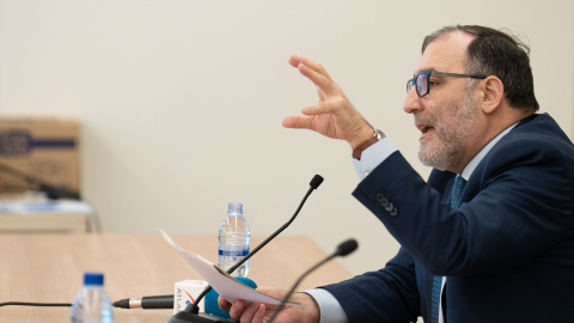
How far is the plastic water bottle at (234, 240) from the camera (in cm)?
373.1
